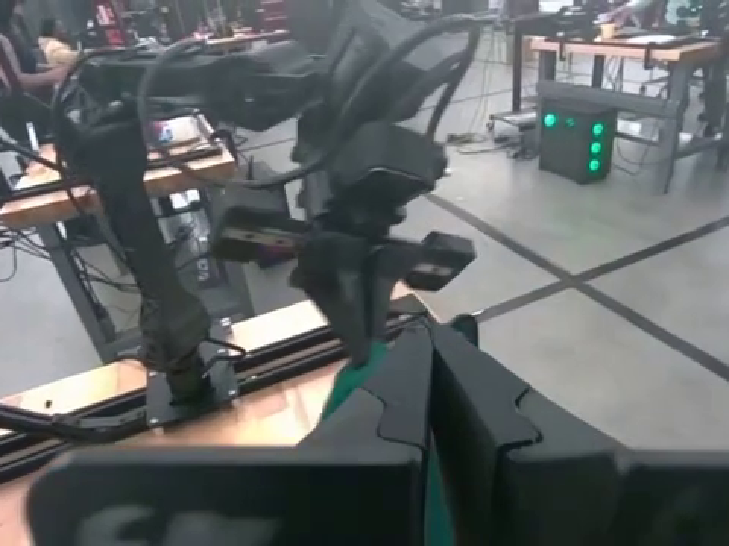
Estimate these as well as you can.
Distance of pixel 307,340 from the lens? 2.6 ft
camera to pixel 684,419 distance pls 5.2 ft
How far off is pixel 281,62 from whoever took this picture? 1.3 ft
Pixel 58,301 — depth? 9.1 ft
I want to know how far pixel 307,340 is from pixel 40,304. 8.6 ft
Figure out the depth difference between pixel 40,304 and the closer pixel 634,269 1.3 ft
